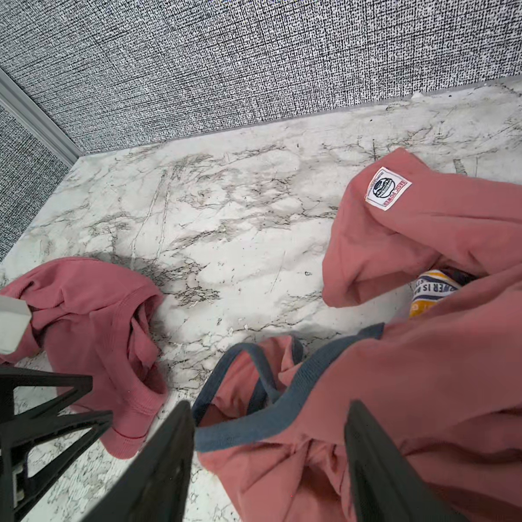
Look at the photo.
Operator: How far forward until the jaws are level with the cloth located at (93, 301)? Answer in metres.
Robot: Roughly 0.248 m
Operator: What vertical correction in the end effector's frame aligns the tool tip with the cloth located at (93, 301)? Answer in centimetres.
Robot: 13.5 cm down
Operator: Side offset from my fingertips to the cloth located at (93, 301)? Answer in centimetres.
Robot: 22.5 cm to the left
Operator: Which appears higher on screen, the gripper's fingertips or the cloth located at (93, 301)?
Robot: The cloth located at (93, 301)
